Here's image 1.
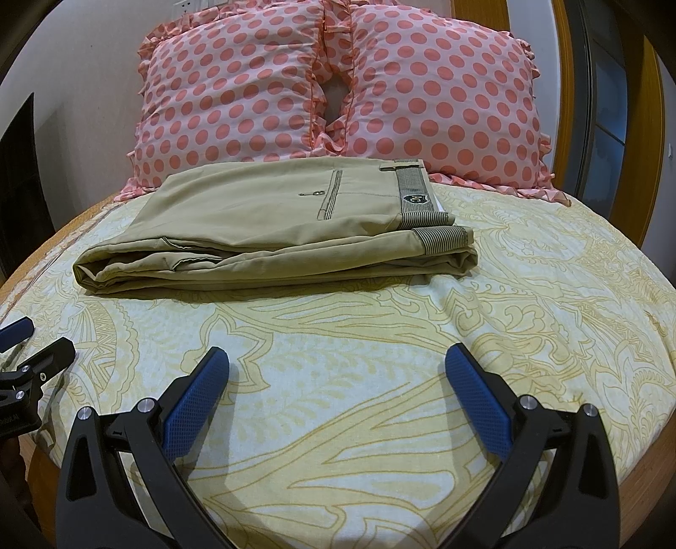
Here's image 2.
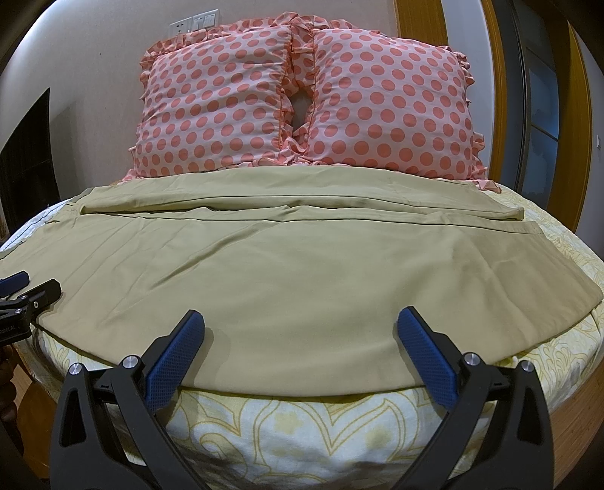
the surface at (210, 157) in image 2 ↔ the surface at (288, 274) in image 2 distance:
41.1 centimetres
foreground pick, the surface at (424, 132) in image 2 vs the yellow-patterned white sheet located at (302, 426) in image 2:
The yellow-patterned white sheet located at (302, 426) in image 2
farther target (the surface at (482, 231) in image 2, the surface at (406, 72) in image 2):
The surface at (406, 72) in image 2
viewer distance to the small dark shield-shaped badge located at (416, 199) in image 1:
22.5 centimetres
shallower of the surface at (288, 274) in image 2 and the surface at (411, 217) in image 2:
The surface at (288, 274) in image 2
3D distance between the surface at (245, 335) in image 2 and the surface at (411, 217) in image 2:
19.4 centimetres
